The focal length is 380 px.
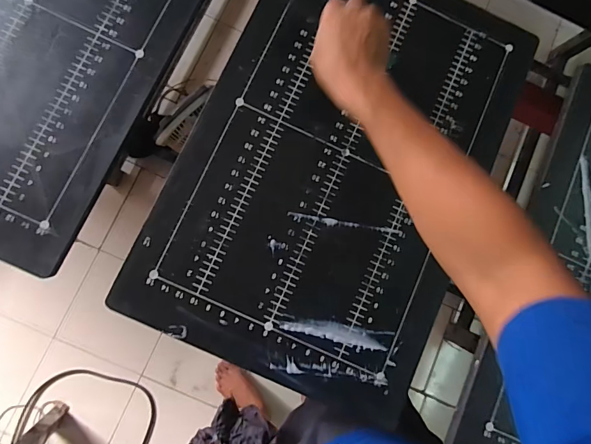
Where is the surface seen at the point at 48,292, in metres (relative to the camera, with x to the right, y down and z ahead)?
(-0.839, 0.234, 1.320)

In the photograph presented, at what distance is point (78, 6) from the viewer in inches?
19.15

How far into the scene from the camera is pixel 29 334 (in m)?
1.342

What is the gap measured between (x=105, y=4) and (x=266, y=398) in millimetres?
1200

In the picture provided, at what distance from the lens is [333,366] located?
514mm

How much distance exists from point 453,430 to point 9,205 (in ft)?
2.093

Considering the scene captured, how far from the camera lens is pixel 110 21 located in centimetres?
48.8

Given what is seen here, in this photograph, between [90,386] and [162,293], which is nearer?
[162,293]

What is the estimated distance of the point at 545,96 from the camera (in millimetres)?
584

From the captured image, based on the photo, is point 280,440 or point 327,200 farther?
point 280,440

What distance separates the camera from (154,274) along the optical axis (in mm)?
490

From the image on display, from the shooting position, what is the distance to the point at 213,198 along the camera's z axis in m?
0.500

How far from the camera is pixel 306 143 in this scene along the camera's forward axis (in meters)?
0.515

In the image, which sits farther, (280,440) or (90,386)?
(90,386)

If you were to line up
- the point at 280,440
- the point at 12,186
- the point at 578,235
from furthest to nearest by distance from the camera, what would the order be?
1. the point at 280,440
2. the point at 578,235
3. the point at 12,186

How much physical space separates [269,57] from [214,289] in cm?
32.0

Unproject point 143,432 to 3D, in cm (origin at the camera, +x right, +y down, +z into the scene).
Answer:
(-50.8, 69.5, 134.7)

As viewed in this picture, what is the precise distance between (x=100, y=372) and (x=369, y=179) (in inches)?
50.61

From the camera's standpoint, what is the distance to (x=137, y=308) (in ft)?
1.605

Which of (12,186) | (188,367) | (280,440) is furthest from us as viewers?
(188,367)

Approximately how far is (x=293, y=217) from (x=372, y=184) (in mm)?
116

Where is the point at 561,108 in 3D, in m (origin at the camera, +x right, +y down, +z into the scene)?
(0.404, -0.174, 0.574)

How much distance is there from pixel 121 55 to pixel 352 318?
46.2 cm
